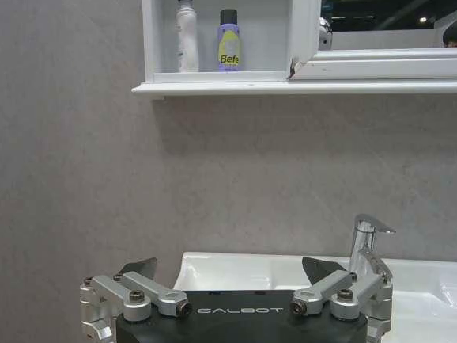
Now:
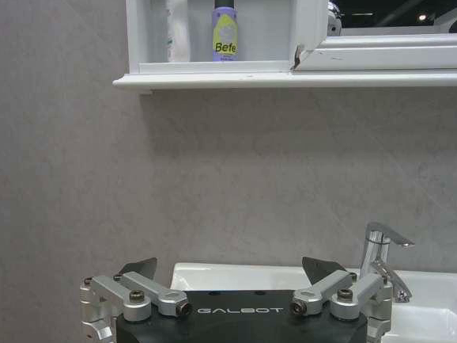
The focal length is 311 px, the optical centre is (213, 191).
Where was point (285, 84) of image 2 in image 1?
[281, 91]
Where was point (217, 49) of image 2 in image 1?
[222, 60]
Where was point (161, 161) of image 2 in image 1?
[171, 160]
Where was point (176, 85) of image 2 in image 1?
[187, 93]
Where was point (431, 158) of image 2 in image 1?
[414, 157]
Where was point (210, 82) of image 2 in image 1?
[217, 90]
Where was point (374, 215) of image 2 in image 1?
[363, 208]
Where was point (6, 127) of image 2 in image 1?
[31, 129]
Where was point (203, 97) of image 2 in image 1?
[209, 102]
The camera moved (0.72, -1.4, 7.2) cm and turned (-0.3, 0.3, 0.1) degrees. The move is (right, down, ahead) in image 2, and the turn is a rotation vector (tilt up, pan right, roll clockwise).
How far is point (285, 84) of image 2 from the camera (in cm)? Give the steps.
Same point in image 1: (281, 91)
Lens distortion: small
Corrected for the turn = (281, 91) rotated by (0.3, -0.3, -0.1) degrees = (279, 89)
Parallax in x = 279 − 285 = -6 px, too small to triangulate
Depth ≈ 49.3 cm
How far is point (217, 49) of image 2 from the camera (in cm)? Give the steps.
Same point in image 1: (222, 60)
Lens distortion: small
Corrected for the turn = (222, 60) rotated by (0.3, -0.3, -0.1) degrees = (220, 58)
Parallax in y = 58 − 49 = 9 px, too small to triangulate
Depth ≈ 53.0 cm
